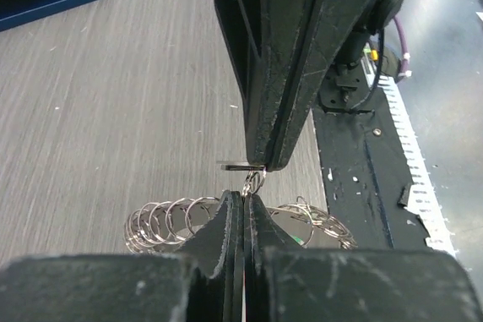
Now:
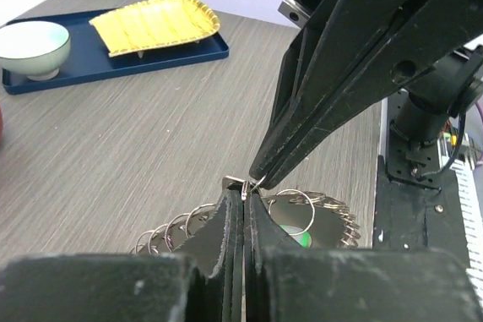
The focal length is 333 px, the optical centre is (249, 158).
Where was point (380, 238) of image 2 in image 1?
[329, 177]
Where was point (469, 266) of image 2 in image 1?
[412, 183]
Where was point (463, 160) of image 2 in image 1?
[387, 75]
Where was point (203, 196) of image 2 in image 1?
[128, 181]
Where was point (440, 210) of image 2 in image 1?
[378, 133]
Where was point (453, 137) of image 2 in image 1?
[374, 52]
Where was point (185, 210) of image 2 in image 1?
[110, 205]
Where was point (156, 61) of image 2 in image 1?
[11, 14]
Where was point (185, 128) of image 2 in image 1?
[79, 101]
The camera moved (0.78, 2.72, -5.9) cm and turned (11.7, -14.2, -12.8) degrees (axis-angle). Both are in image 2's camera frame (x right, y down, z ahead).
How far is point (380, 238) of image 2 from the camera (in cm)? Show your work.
In image 1: (329, 177)
Lens distortion: small
Corrected for the turn = (329, 177) rotated by (-11.7, 14.2, 12.8) degrees = (413, 282)
Parallax in y = 282 - 238 = 44 px
Pixels from centre = 282 - 158 = 124 px
Depth = (focal length * move down - pixels from centre * move ahead) / parallax = (333 * 2.72 - 124 * (-5.9)) / 44 = (905.76 - (-731.6)) / 44 = 1637.36 / 44 = 37.2 cm
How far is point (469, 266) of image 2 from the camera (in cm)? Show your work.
In image 1: (412, 183)
Lens distortion: small
Corrected for the turn = (412, 183) rotated by (-11.7, 14.2, 12.8) degrees = (523, 320)
Parallax in x = 523 - 469 = 54 px
Pixels from centre = 523 - 249 = 274 px
Depth = (focal length * move right - pixels from centre * move ahead) / parallax = (333 * 0.78 - 274 * (-5.9)) / 54 = (259.74 - (-1616.6)) / 54 = 1876.34 / 54 = 34.7 cm
